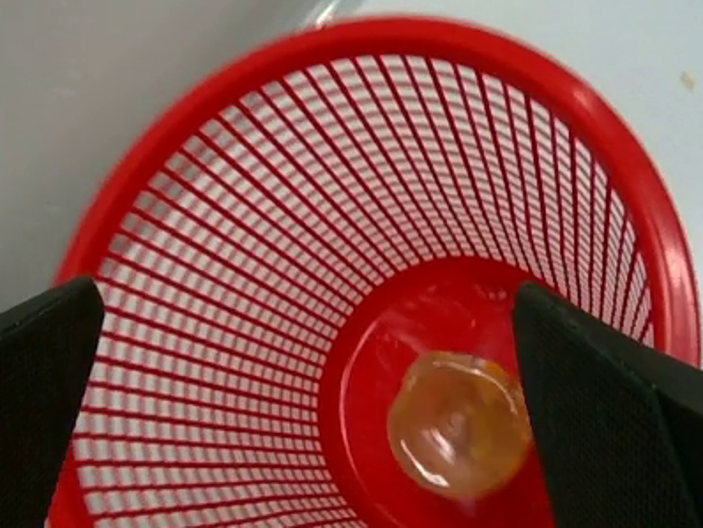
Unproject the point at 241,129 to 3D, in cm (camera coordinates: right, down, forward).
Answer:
(-5.3, -6.5, 33.0)

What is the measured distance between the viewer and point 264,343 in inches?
16.01

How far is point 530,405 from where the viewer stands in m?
0.139

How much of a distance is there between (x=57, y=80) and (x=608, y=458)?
549mm

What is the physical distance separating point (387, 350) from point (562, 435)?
33.5cm

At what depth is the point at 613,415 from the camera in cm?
9.8

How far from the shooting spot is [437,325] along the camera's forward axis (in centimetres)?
44.6

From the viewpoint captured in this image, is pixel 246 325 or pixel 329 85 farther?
pixel 246 325

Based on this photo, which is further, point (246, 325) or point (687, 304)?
point (246, 325)

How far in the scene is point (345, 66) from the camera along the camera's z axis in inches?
12.23

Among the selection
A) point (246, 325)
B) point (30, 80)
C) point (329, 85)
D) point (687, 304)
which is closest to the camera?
point (687, 304)

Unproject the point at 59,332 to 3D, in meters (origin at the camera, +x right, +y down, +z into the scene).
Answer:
(-0.054, 0.013, 0.128)

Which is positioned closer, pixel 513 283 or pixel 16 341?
pixel 16 341

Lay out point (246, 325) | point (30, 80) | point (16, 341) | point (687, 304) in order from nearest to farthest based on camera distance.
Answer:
point (16, 341), point (687, 304), point (246, 325), point (30, 80)

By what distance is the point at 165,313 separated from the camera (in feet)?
1.135

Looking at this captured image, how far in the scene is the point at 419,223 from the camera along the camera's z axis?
413 millimetres

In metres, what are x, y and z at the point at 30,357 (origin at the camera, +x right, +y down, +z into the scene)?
(-0.054, 0.016, 0.116)

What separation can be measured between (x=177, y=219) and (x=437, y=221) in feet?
0.505

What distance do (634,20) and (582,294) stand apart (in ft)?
0.731

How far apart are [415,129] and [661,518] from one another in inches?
10.37

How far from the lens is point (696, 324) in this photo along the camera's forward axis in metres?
0.204

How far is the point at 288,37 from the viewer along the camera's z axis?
299 millimetres

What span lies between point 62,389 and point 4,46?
18.06 inches
